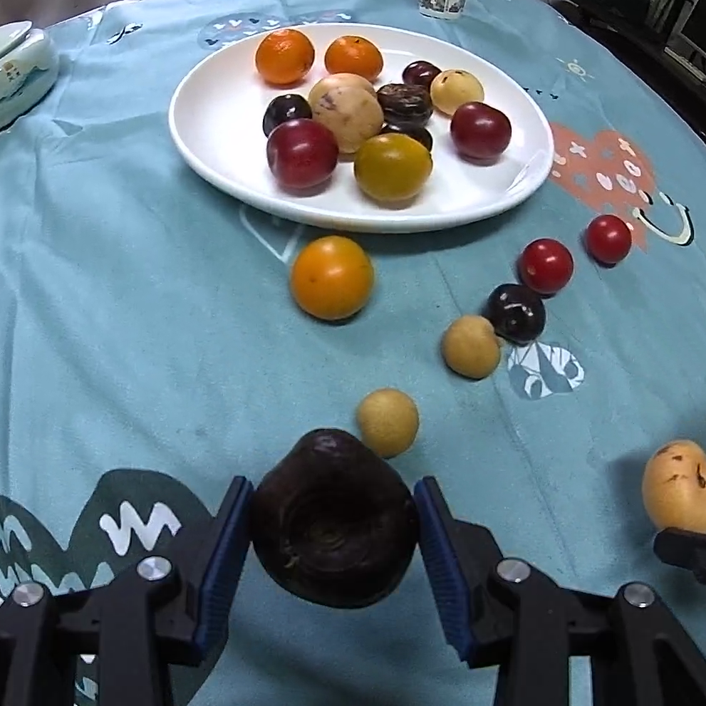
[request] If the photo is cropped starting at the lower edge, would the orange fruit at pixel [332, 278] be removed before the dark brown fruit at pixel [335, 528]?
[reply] no
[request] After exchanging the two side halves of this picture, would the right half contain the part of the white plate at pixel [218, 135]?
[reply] yes
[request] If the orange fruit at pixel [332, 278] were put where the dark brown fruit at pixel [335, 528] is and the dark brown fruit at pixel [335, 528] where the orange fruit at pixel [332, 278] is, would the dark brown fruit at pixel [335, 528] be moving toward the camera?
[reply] no
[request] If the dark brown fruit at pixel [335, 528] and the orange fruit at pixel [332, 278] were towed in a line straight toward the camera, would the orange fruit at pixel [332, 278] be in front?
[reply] no
